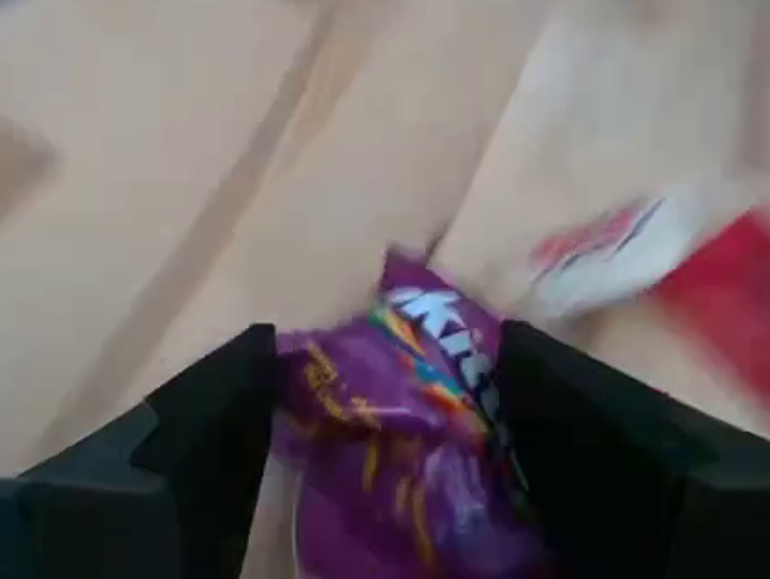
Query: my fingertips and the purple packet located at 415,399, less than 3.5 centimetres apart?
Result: yes
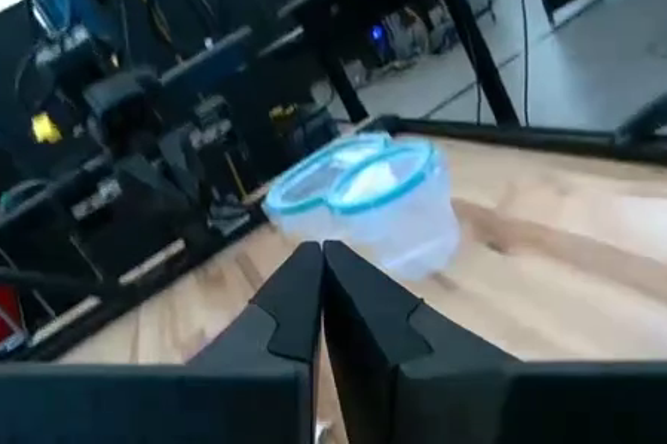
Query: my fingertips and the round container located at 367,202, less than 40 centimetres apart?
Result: yes
